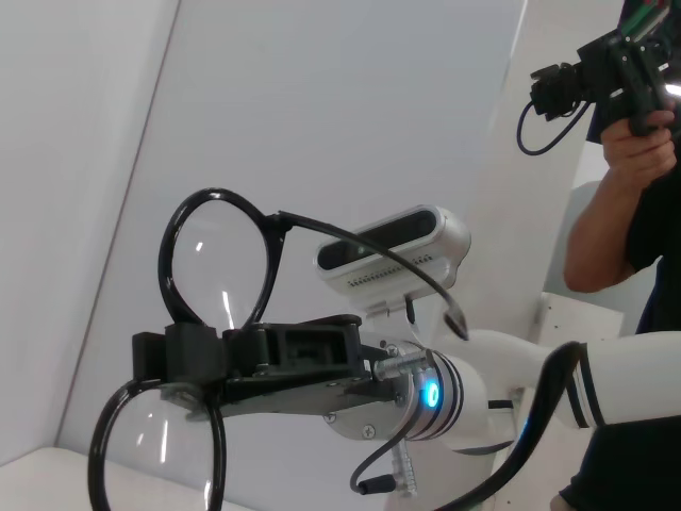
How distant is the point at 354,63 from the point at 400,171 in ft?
0.452

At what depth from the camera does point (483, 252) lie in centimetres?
173.6

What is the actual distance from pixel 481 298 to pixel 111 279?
3.824 ft

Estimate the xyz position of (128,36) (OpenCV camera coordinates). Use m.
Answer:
(-0.217, -0.235, 0.692)

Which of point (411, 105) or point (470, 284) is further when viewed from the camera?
point (470, 284)

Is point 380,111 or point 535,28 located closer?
point 380,111

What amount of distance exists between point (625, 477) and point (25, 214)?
74.3 cm

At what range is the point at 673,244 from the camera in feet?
2.560

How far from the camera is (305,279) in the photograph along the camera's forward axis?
73.9cm

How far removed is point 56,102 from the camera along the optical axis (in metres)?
0.591

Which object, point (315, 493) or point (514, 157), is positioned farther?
point (514, 157)

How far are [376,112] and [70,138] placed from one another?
327 mm

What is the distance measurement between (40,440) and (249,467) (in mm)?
235

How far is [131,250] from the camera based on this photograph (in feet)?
2.519

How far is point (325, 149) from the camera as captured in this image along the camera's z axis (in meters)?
0.747

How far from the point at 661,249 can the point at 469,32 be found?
1.163 ft

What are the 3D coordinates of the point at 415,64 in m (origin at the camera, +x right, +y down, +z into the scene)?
(0.093, -0.222, 0.742)

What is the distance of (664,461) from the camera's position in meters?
0.770

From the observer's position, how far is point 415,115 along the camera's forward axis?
2.423ft

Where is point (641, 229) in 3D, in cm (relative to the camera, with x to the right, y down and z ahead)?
(37.6, -3.6, 80.1)

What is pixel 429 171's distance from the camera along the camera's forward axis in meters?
0.733
